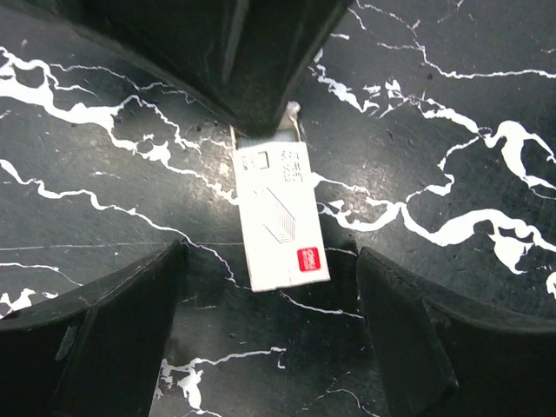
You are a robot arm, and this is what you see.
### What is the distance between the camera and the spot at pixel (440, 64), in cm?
15.0 cm

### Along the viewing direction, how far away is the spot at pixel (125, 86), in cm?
14.9 cm

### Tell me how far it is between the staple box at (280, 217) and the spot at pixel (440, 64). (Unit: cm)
10.0 cm

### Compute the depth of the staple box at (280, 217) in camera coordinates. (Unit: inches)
5.2 in

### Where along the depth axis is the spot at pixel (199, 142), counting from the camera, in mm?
151 mm

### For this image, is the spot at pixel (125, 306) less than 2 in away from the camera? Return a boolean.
false

